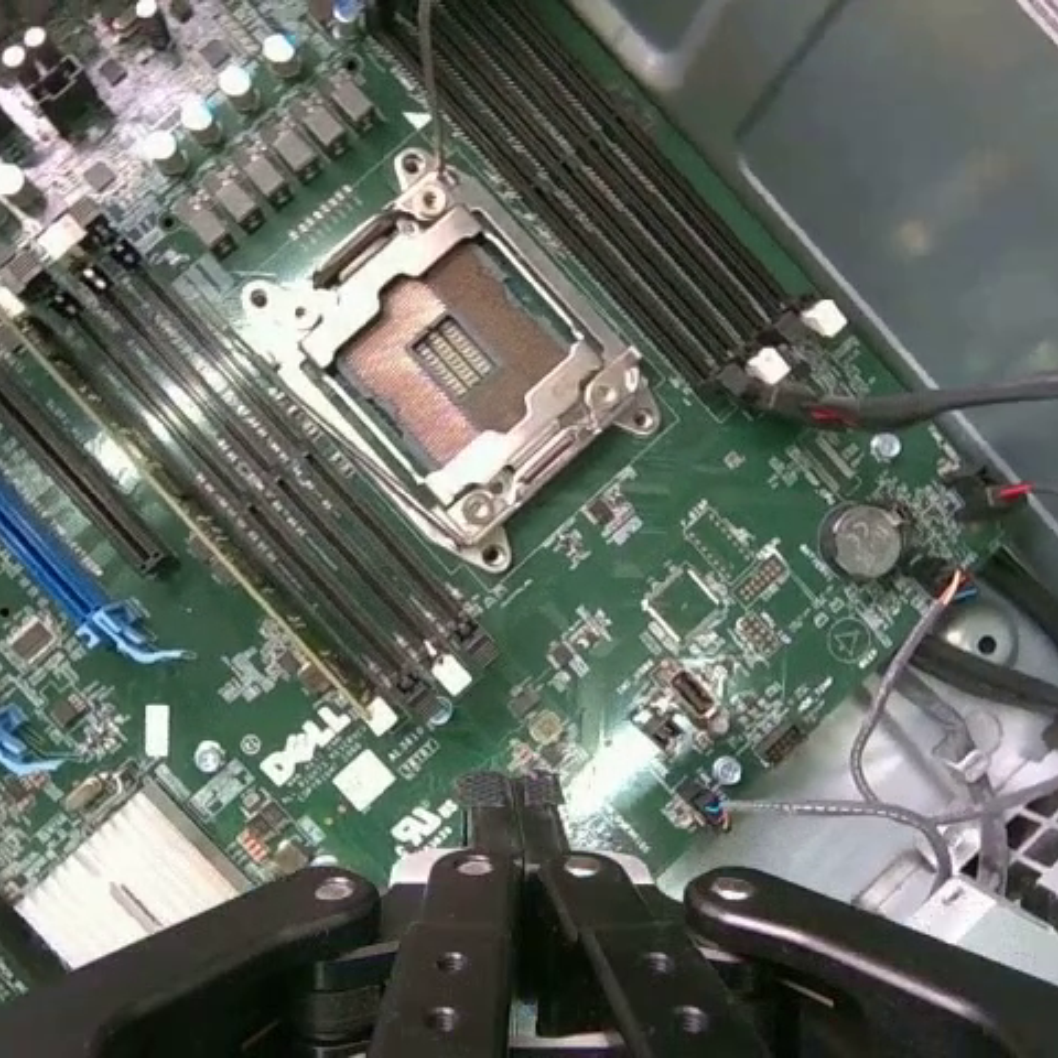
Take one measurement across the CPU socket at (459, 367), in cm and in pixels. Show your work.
Actual size ≈ 8.3 cm
Endpoints: (344, 243), (556, 471)
Apparent size = √((556 - 344)² + (471 - 243)²) = 311 px
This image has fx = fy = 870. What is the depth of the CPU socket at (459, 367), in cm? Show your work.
Depth = focal length · actual size / apparent size = 870 · 8.3 / 311 = 23.2 cm
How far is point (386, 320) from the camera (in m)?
0.23
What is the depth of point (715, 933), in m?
0.10
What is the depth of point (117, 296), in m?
0.23
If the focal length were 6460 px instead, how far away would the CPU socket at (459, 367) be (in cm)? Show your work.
Depth = focal length · actual size / apparent size = 6460 · 8.3 / 311 = 172.4 cm
